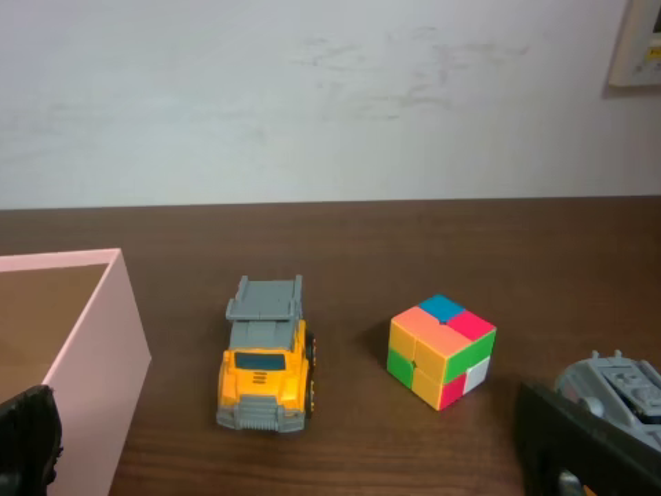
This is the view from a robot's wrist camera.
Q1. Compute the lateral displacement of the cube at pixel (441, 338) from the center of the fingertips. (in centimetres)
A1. right by 11 cm

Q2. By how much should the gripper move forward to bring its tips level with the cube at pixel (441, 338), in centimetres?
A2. 17 cm

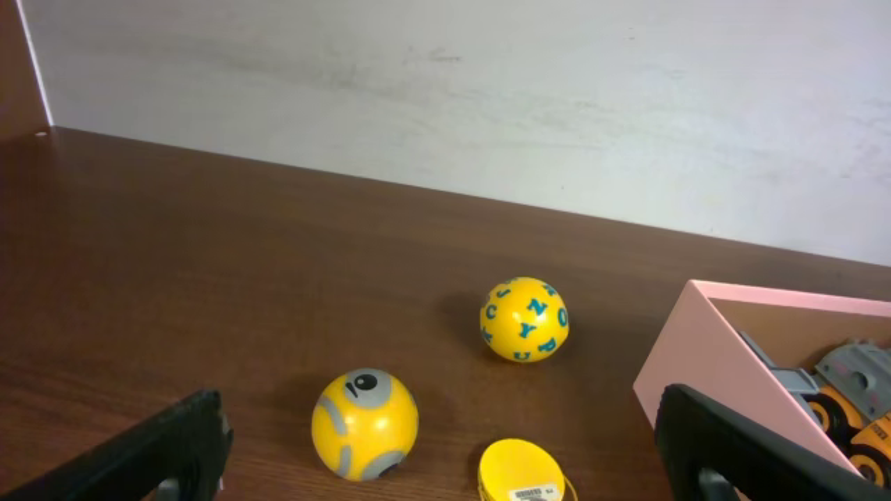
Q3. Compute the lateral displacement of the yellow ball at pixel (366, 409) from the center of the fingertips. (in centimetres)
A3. left by 4 cm

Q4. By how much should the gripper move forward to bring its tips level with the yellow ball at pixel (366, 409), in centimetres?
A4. 10 cm

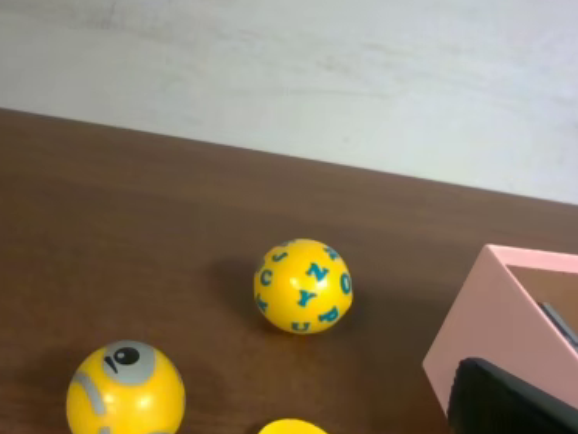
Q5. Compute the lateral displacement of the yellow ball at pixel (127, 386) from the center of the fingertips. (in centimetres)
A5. left by 4 cm

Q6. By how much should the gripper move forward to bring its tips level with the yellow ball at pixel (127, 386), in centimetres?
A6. 10 cm

